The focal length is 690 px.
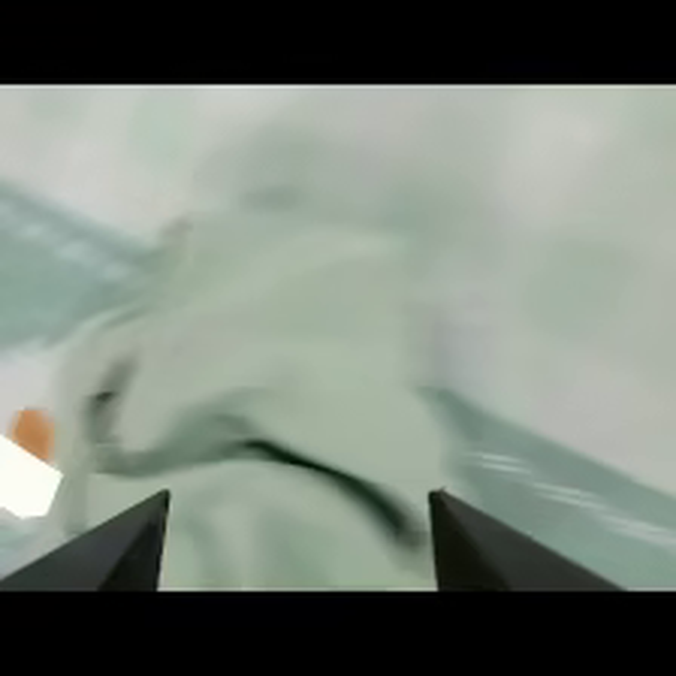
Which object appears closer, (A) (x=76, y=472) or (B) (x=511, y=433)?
(B) (x=511, y=433)

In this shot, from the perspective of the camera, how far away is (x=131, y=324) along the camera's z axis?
0.385m

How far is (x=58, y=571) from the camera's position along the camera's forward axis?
13.8cm

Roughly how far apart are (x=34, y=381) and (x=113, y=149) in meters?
0.152

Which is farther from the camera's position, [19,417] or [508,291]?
[19,417]

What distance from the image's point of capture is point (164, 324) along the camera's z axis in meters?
0.372

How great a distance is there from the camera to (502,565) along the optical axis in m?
0.146

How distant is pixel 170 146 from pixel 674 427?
27.1cm

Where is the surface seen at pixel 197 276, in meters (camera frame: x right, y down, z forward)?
(-0.050, -0.052, 0.363)

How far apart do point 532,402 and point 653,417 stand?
0.045 m

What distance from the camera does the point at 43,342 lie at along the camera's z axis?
1.409 feet

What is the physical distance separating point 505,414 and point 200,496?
0.166 m

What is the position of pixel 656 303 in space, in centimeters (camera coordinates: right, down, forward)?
(13.9, -2.8, 26.6)

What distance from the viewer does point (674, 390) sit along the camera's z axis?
269mm

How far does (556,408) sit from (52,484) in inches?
11.81

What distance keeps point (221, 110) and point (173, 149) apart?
0.035 m

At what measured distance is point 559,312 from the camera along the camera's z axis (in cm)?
28.4

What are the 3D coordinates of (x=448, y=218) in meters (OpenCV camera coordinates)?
(0.067, -0.068, 0.300)

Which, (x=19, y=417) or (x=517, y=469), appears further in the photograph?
(x=19, y=417)

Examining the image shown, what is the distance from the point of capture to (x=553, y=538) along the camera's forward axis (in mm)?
299

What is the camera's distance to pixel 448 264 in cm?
30.2
